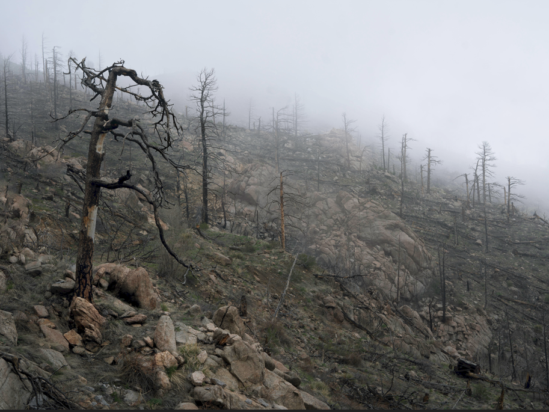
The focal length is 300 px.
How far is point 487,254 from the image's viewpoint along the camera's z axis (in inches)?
1149

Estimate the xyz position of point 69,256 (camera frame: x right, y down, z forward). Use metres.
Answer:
(-5.84, 1.44, 8.58)

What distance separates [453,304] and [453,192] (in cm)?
4163

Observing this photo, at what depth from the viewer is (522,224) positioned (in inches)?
1501

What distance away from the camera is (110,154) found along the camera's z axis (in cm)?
2858

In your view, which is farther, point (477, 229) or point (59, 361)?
point (477, 229)

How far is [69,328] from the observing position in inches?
198

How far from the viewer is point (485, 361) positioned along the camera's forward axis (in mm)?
16353

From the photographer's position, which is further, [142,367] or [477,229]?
[477,229]

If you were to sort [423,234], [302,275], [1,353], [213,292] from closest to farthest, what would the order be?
[1,353]
[213,292]
[302,275]
[423,234]

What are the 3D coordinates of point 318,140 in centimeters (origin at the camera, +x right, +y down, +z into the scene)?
(837, -1244, 5576)

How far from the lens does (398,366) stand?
10.2m

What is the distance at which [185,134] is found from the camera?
4217 cm

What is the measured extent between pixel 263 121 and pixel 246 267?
208 ft

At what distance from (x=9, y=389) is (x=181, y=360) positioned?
2.14 meters

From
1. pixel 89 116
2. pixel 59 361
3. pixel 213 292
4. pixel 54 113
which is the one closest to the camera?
pixel 59 361

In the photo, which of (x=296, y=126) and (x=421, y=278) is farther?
(x=296, y=126)

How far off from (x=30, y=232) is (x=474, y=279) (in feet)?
96.8

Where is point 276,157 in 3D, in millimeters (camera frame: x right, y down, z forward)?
(394, -7172, 43974)

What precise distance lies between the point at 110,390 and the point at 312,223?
2403cm

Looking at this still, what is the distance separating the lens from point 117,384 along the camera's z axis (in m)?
4.26

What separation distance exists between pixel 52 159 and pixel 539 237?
47992 mm

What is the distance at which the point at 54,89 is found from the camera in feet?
159
